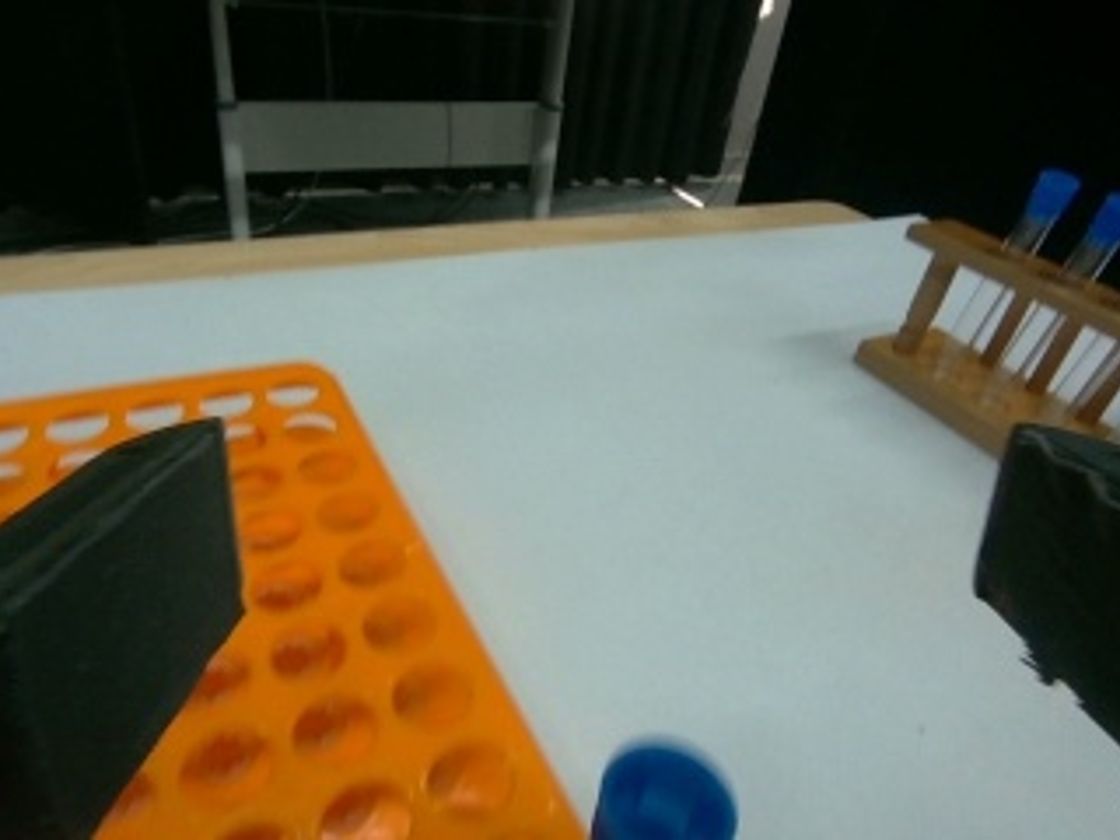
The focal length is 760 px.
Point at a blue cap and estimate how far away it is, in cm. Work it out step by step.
Pixel: (663, 796)
Edges: (600, 791), (726, 791)
Apparent size = 726 - 600 = 126 px
Physical size ~ 1.6 cm
Distance from the camera = focal length * physical size / apparent size = 760 * 1.6 / 126 = 9.7 cm
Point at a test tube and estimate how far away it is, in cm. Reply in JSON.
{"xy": [1058, 183], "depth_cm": 34.1}
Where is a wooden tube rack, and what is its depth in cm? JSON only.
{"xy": [904, 358], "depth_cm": 42.2}
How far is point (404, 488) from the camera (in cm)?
30.8
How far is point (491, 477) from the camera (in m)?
0.320
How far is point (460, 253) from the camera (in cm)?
54.9
